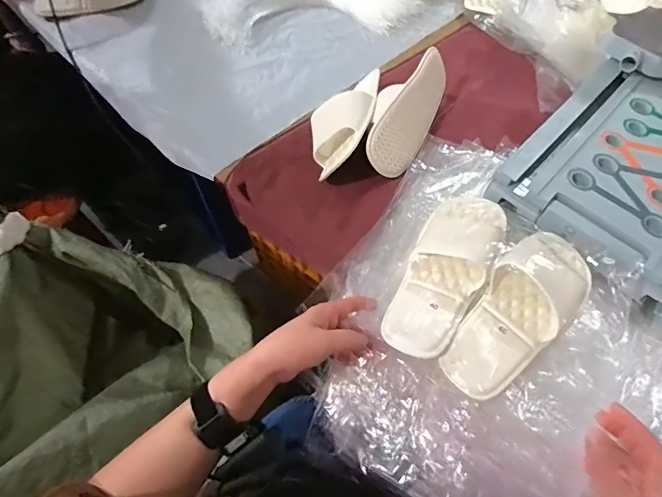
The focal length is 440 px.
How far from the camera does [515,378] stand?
468mm

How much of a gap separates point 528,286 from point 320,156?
0.37 m

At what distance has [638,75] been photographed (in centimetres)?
70.8

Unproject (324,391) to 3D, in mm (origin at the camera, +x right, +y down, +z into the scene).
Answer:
(-6, 168, 518)

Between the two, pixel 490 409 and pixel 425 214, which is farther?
pixel 425 214

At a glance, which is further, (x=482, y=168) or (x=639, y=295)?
(x=482, y=168)

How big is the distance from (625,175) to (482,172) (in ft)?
0.64

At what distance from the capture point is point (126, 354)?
99.6 centimetres

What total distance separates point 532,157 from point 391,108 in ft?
0.71

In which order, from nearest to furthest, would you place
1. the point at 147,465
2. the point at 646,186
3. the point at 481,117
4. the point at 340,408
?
the point at 147,465
the point at 340,408
the point at 646,186
the point at 481,117

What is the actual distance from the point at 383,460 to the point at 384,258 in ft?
0.78

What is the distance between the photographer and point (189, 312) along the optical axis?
30.99 inches

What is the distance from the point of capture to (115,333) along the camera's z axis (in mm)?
978

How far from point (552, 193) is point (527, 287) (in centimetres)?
14.3

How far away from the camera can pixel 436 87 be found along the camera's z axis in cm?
73.2

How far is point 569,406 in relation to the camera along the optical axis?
17.63 inches

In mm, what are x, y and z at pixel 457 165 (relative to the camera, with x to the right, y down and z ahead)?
(197, -129, 665)

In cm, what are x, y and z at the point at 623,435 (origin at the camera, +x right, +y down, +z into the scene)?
(25.8, 16.4, 36.6)

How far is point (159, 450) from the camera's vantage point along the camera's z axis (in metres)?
0.42

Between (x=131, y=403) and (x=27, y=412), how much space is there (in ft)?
0.49

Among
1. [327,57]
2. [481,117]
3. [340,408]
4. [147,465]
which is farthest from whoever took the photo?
[327,57]

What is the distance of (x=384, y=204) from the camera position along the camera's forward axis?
2.209 feet

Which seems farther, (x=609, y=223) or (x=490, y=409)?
(x=609, y=223)
